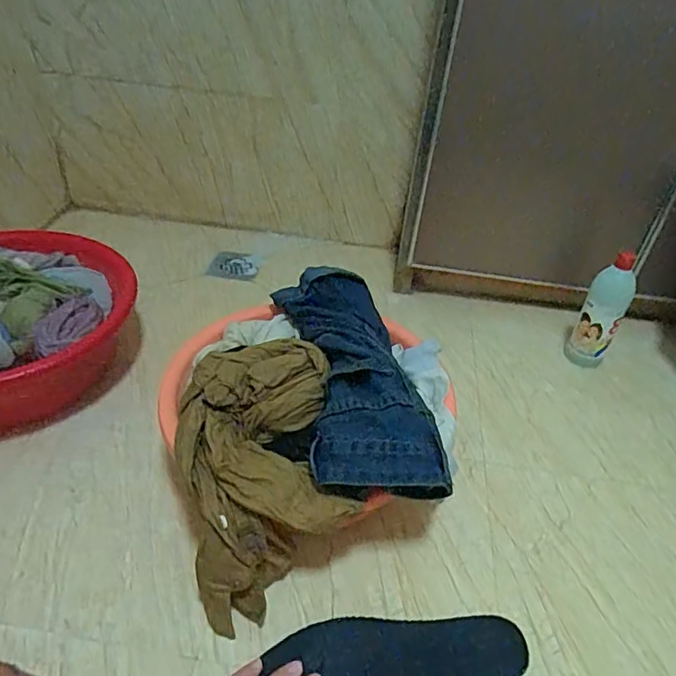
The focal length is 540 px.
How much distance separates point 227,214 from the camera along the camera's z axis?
1204mm

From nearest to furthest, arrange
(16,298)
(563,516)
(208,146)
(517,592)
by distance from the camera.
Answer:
1. (517,592)
2. (563,516)
3. (16,298)
4. (208,146)

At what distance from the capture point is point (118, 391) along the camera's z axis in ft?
2.537

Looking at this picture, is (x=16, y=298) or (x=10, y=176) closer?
(x=16, y=298)

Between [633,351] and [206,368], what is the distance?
79.1cm

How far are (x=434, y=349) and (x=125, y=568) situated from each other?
1.439 feet

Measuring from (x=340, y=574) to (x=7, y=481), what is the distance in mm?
417

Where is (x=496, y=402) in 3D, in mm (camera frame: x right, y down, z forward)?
(244, 99, 827)

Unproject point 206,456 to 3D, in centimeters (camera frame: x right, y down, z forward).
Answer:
(-12.3, 11.1, 50.3)

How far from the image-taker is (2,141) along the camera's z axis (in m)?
1.108

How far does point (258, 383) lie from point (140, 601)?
261mm

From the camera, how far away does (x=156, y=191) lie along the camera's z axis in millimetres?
1209

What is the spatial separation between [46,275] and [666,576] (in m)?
0.903

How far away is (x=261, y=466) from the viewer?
51.6 centimetres

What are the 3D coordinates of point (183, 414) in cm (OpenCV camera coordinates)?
(-15.7, 7.8, 54.2)

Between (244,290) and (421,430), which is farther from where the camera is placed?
(244,290)

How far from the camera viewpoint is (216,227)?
1.174 m

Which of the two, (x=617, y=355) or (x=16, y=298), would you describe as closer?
(x=16, y=298)

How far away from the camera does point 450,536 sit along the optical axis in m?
0.628

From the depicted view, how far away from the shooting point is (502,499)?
67.9 centimetres

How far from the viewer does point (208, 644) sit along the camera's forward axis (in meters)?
0.532

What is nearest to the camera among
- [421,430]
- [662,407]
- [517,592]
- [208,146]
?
[421,430]

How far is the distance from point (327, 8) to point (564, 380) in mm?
739
